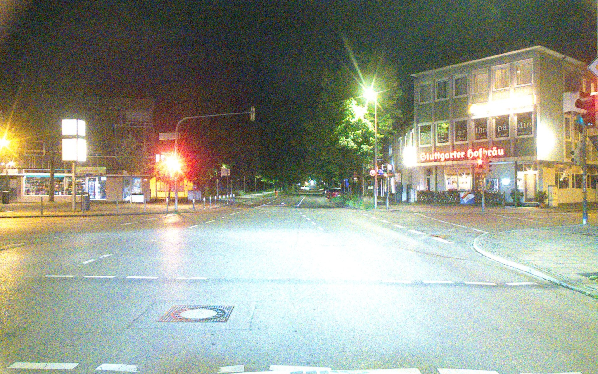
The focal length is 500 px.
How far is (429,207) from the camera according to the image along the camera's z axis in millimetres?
35136

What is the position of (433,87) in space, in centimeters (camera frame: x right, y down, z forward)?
(1019, -725, 3955)

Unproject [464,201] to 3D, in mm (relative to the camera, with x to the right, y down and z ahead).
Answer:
(11917, 1220, 37349)

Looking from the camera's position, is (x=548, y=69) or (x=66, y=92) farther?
(x=66, y=92)

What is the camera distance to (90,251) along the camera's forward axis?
39.4 ft

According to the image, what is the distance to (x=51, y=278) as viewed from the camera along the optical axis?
8280mm

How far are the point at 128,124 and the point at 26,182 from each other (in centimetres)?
1117

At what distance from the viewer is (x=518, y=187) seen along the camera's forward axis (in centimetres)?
3667

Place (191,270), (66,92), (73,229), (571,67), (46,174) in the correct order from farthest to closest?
(46,174) > (66,92) > (571,67) > (73,229) > (191,270)

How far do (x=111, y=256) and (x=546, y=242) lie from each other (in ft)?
35.8

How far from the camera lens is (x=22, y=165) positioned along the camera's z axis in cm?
4858

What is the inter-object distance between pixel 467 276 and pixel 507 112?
29023 millimetres

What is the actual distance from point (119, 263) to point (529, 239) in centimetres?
1073

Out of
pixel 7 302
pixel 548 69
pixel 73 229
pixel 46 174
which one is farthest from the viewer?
pixel 46 174

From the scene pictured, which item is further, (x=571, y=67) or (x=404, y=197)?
(x=404, y=197)

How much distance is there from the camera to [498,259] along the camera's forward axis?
11050 millimetres

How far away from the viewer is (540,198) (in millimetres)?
34940

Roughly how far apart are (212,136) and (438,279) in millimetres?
50849

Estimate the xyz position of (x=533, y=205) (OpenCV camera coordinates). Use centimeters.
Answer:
(1617, 145, 3548)

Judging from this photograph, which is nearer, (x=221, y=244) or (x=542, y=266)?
(x=542, y=266)

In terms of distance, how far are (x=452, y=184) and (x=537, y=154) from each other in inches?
348

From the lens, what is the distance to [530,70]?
34281mm

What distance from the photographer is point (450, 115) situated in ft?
126
